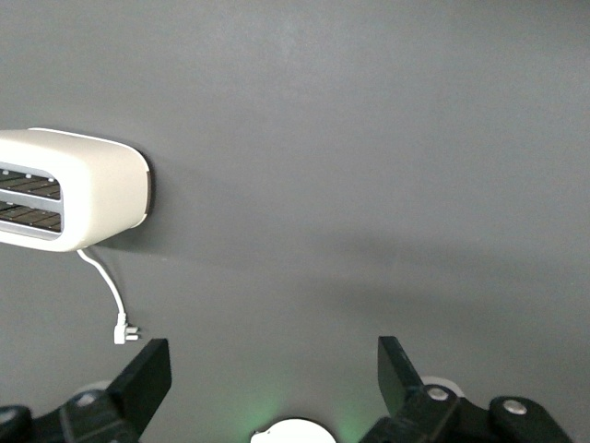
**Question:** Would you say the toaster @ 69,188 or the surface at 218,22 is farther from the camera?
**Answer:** surface at 218,22

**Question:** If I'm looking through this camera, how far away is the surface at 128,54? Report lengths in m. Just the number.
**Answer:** 0.526

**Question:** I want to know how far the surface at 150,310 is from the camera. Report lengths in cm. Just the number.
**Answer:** 63.7

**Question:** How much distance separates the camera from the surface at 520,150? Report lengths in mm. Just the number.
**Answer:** 492

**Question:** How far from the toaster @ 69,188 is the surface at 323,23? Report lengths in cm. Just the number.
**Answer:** 38.6

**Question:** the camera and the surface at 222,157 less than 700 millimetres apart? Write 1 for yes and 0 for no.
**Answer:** 1

